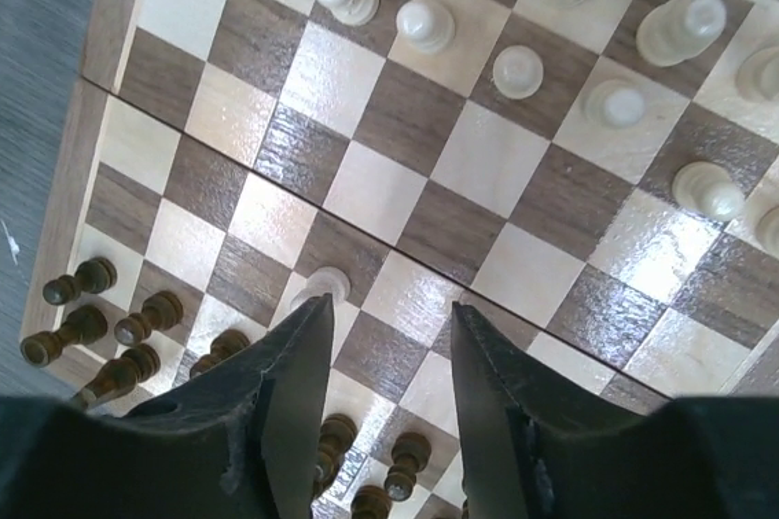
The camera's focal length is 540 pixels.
### Looking at this image, is the square wooden chessboard @ column 257, row 143 placed to the right or the left of the dark pawn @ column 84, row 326?
Right.

### do the fingertips overshoot the dark pawn when the gripper goes 4 in forward?
Yes.

### In the direction the gripper is pointing, would moving 5.7 in leave the fingertips short of the square wooden chessboard @ column 257, row 143?
No.

### The square wooden chessboard @ column 257, row 143 doesn't move. Which direction in the frame, up or down, does the dark pawn have to travel to reach it?
Up.

